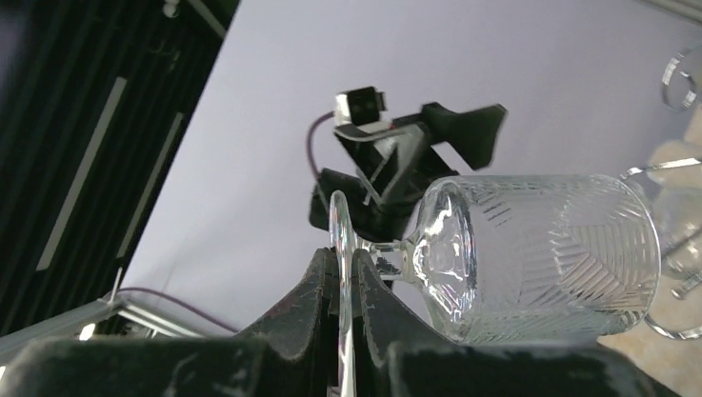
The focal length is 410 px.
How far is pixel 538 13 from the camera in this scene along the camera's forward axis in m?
0.83

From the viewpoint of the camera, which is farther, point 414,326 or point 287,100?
point 287,100

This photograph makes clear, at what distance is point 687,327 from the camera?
59.9 cm

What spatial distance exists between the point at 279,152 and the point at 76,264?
2.26m

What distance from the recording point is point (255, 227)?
2.851 ft

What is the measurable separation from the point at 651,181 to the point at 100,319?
3.661ft

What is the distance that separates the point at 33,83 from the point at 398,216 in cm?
193.5

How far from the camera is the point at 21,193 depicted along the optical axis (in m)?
1.90

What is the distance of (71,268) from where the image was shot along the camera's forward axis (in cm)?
244.6

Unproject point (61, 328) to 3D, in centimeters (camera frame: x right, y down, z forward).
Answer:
(-48.7, 21.9, 69.1)

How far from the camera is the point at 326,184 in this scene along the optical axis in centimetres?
47.9

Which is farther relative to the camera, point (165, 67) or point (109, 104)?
point (165, 67)

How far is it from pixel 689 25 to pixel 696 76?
0.11m

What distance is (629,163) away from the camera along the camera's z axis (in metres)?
0.83

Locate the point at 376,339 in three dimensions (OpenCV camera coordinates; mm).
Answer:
(4, 24, 71)

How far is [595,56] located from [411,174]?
0.70 m

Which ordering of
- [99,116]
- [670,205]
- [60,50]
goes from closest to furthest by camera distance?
[670,205]
[60,50]
[99,116]

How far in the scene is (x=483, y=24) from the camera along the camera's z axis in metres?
0.84

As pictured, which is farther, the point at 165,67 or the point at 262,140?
the point at 165,67

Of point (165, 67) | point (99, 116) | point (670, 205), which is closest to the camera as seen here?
point (670, 205)

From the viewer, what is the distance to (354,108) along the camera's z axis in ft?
1.50

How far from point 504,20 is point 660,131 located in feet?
1.29

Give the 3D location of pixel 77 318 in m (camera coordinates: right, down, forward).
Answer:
(-0.490, 0.215, 0.737)
